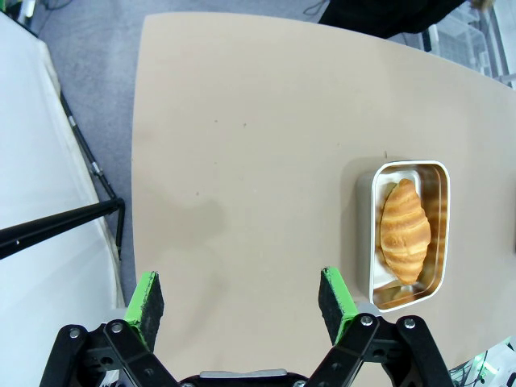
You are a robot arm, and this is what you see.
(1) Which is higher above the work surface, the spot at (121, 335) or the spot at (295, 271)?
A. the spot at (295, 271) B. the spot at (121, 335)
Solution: B. the spot at (121, 335)
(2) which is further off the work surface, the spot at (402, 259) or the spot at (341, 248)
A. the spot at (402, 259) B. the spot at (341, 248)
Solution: A. the spot at (402, 259)
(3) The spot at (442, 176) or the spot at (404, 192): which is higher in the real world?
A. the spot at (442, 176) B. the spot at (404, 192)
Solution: A. the spot at (442, 176)
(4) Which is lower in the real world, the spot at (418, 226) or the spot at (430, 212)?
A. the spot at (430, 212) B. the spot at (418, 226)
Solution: A. the spot at (430, 212)
